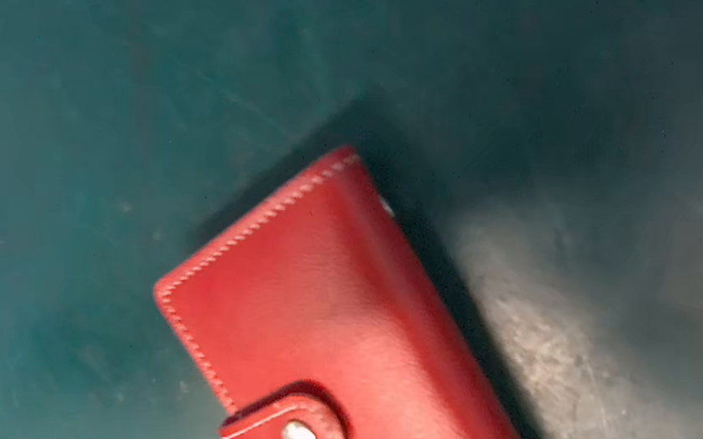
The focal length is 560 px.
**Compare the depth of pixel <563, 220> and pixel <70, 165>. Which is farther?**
Pixel <70, 165>.

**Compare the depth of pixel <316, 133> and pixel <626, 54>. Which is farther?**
Pixel <316, 133>.

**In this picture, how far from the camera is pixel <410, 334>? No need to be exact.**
13 cm.

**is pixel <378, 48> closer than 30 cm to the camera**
Yes.

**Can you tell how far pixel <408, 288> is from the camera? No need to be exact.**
13 cm.

